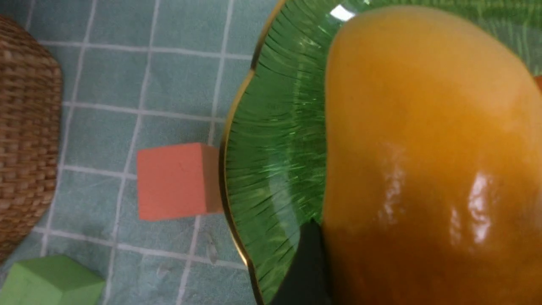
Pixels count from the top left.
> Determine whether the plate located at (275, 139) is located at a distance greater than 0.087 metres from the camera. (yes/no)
Yes.
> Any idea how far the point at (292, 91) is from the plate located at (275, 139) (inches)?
1.1 inches.
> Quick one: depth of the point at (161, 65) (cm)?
24.7 centimetres.
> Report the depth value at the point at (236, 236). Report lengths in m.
0.184 metres.
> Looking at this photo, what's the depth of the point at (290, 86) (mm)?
211 millimetres.
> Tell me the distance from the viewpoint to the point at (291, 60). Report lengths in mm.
209 millimetres.
